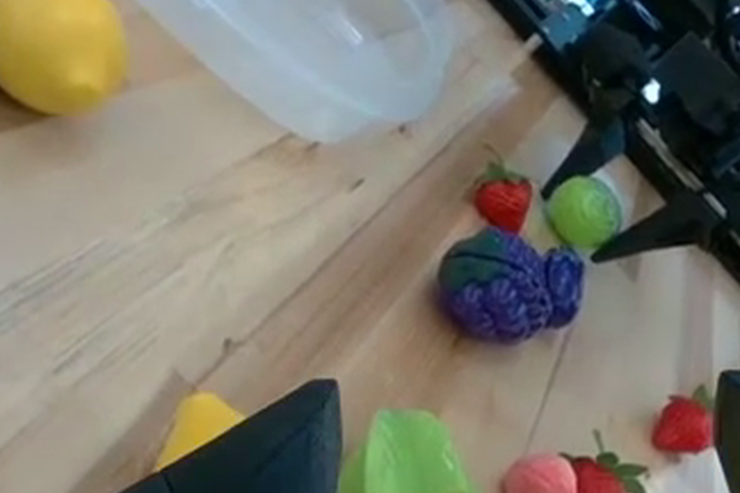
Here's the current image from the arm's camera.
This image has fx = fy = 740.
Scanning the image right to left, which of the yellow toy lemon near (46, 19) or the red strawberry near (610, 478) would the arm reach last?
The yellow toy lemon.
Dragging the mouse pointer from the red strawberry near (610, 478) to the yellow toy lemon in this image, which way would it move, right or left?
Left.
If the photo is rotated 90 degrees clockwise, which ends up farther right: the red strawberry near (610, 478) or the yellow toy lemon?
The yellow toy lemon.
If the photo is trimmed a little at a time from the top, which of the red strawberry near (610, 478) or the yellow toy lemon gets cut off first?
The yellow toy lemon.
